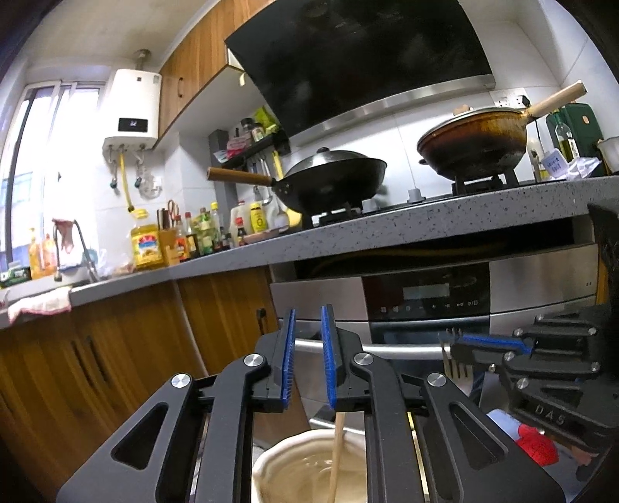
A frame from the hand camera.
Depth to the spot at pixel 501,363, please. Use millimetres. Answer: 97 mm
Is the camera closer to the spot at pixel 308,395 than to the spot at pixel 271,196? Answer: yes
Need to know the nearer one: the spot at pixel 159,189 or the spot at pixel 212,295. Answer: the spot at pixel 212,295
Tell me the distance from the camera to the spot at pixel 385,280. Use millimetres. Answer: 337 mm
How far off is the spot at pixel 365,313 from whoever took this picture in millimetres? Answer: 363 mm
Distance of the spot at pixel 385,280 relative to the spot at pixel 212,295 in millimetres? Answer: 464 mm
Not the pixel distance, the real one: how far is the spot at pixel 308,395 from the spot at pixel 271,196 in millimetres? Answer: 889 mm
